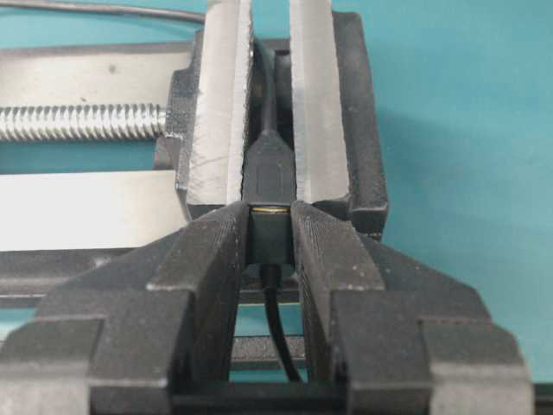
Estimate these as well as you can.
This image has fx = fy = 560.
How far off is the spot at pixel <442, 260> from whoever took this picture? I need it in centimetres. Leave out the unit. 21.6
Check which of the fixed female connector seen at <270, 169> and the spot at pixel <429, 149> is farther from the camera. spot at pixel <429, 149>
